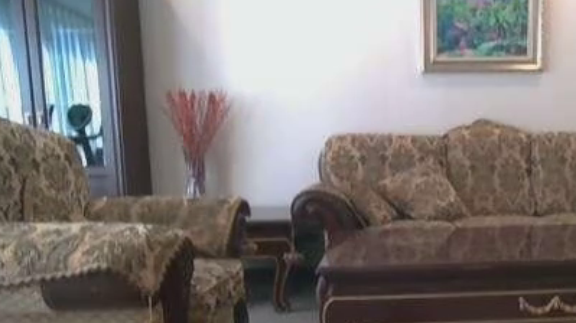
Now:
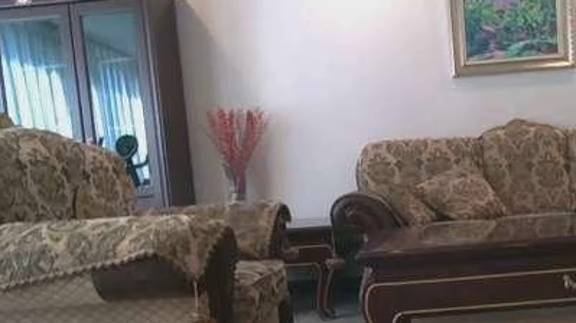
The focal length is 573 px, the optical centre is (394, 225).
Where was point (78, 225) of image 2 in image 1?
[27, 231]
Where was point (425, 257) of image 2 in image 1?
[385, 274]
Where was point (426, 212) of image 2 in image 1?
[387, 211]
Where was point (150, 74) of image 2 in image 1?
[108, 47]
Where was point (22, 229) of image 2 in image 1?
out of view
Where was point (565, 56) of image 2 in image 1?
[533, 60]
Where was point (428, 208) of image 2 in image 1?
[389, 206]
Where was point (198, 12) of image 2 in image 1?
out of view
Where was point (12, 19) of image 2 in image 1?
out of view
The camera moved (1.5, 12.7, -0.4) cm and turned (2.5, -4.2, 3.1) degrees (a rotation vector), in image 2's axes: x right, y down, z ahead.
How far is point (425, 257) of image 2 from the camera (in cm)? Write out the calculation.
Match in image 1: (385, 274)
Lens distortion: small
Without the rotation = (385, 274) rotated by (-2.5, 4.2, -3.1) degrees = (430, 299)
Parallax in y = 299 - 257 = 42 px
Pixels from centre = 299 - 225 = 74 px
Depth = (focal length * move down - pixels from centre * move ahead) / parallax = (573 * 12.7 - 74 * (-0.4)) / 42 = (7277.1 - (-29.6)) / 42 = 7306.7 / 42 = 174.0 cm
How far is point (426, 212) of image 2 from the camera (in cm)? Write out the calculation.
Match in image 1: (387, 211)
Lens distortion: small
Without the rotation = (387, 211) rotated by (-2.5, 4.2, -3.1) degrees = (429, 235)
Parallax in y = 235 - 212 = 23 px
Pixels from centre = 235 - 225 = 10 px
Depth = (focal length * move down - pixels from centre * move ahead) / parallax = (573 * 12.7 - 10 * (-0.4)) / 23 = (7277.1 - (-4)) / 23 = 7281.1 / 23 = 316.6 cm
